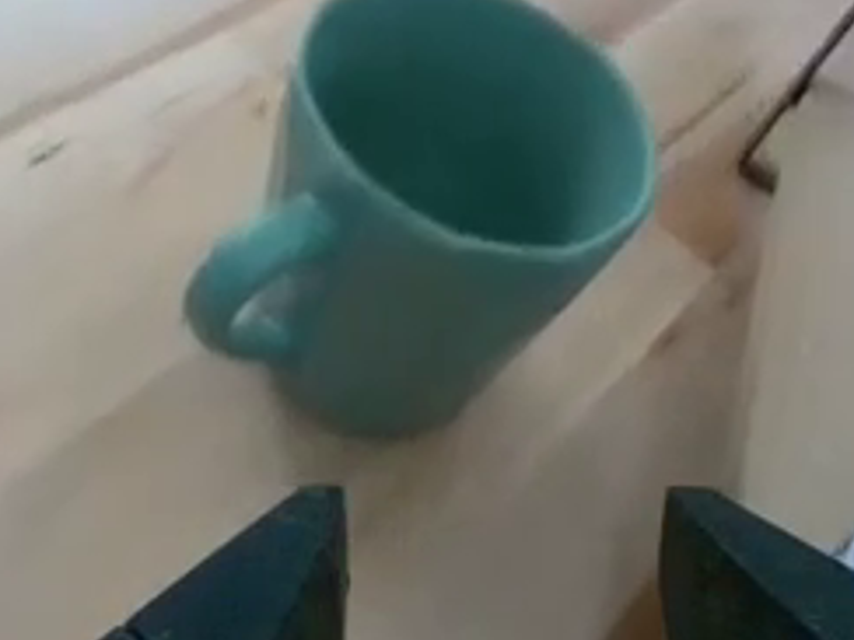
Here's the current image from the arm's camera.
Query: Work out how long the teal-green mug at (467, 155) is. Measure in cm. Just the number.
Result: 12.0
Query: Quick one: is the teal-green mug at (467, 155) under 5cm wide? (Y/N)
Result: N
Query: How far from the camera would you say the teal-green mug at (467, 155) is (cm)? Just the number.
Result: 31.9
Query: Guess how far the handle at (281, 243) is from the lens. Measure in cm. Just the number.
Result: 24.0
